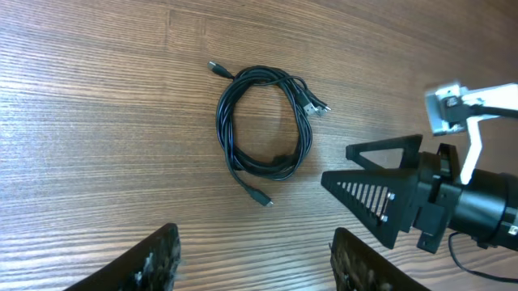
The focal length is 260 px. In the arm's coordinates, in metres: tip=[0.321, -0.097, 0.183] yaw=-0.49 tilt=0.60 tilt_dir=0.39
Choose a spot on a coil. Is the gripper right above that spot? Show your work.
Coil: pixel (263, 121)
Where the gripper would land: (183, 176)
Offset right in the image ~ 0.093 m
Offset up in the image ~ 0.062 m
Image right, in the arm's axes = (cos(yaw), sin(yaw)) = (cos(-0.49), sin(-0.49)) = (0.882, -0.471)
Image up, in the arm's axes = (-sin(yaw), cos(yaw)) = (0.471, 0.882)
Move = offset right * image right + offset up * image up = 0.093 * (0.882, -0.471) + 0.062 * (0.471, 0.882) = (0.111, 0.011) m
Target = tip + move = (0.321, -0.097) + (0.111, 0.011) = (0.432, -0.086) m
Distance to move = sqrt(0.111**2 + 0.011**2) = 0.112 m
Lined up (within 0.02 m)? 0.112 >= 0.02, so no
